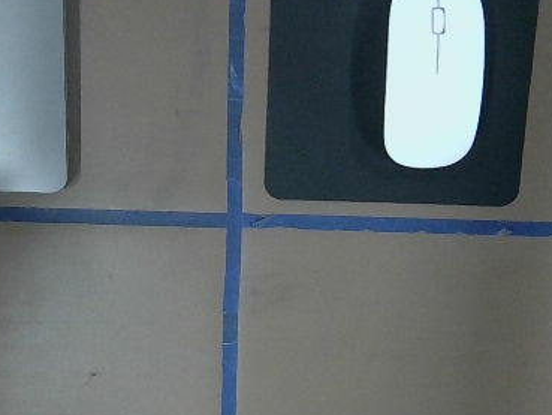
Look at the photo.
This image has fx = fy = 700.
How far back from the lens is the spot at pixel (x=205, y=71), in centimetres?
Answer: 44.2cm.
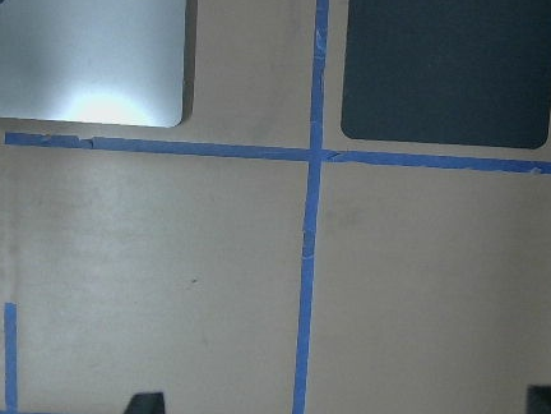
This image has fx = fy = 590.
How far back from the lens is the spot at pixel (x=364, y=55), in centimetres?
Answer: 46.0cm.
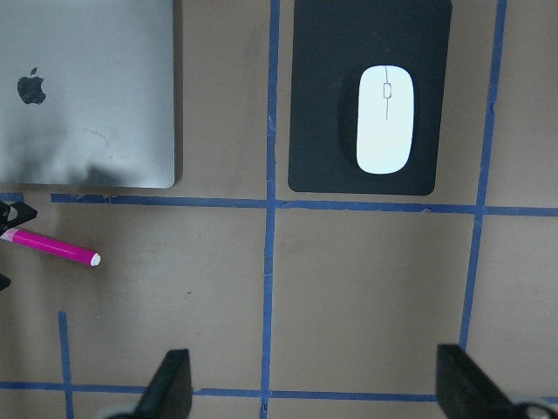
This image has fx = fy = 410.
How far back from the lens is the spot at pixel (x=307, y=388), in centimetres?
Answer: 50.6cm.
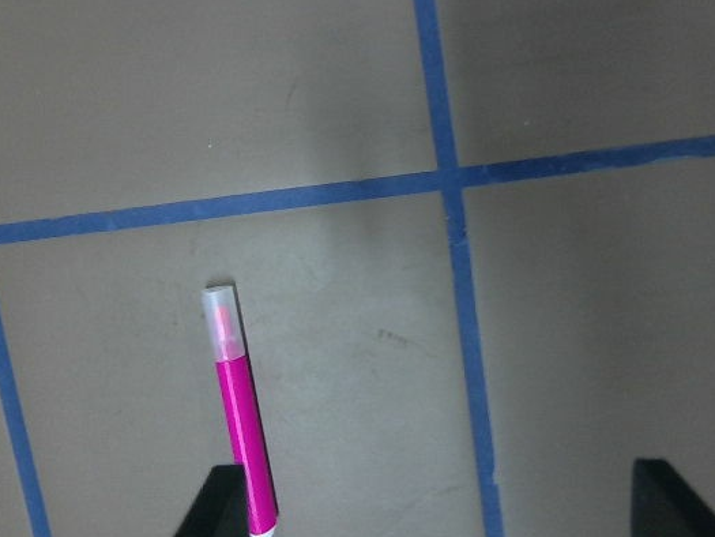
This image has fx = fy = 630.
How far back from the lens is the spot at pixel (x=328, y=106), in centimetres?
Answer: 30.2cm.
